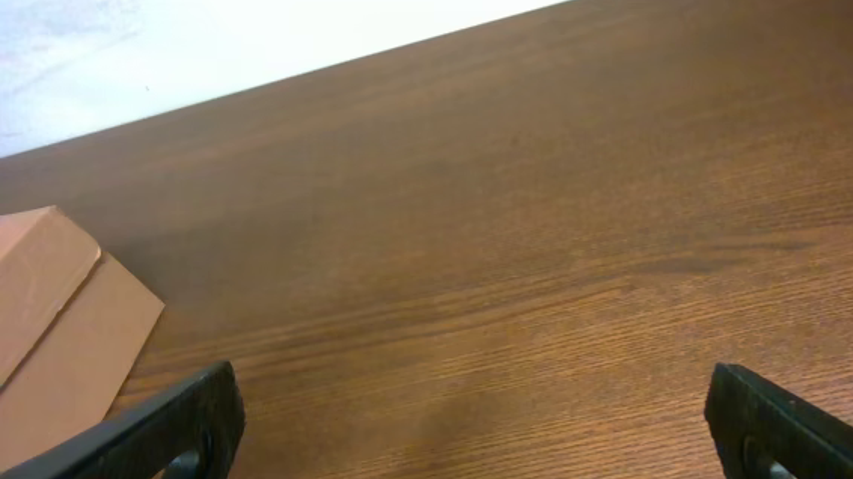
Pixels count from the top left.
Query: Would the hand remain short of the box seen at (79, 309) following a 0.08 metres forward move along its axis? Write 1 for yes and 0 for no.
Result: 1
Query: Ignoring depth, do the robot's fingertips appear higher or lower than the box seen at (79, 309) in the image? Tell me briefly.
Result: The robot's fingertips are lower in the image.
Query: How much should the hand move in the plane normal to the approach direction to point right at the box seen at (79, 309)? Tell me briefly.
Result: Shift 0.231 metres left and 0.098 metres down.
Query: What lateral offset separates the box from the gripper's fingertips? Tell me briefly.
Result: It's 0.231 metres left.
